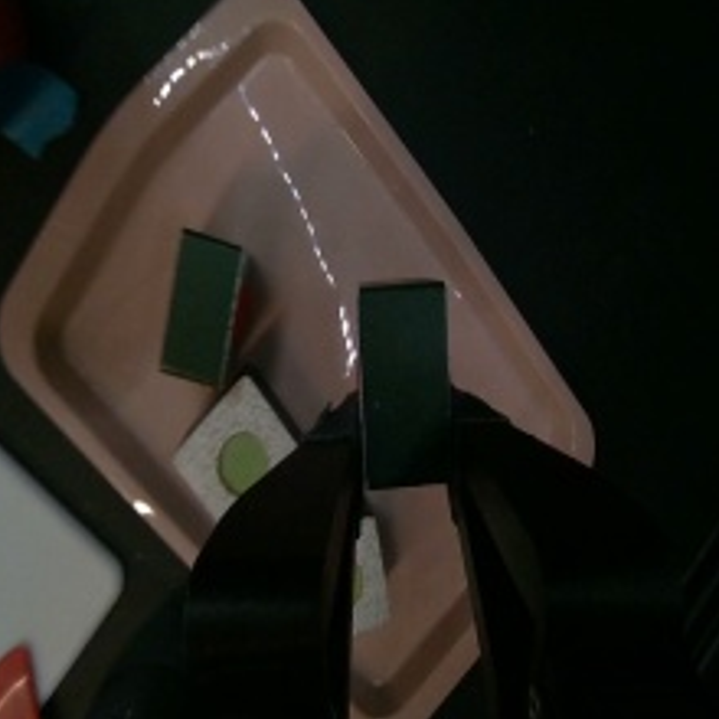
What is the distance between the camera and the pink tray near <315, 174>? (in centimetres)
~20.3 cm
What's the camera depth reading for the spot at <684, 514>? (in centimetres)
~25.0 cm
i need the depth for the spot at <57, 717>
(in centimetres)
~20.4 cm
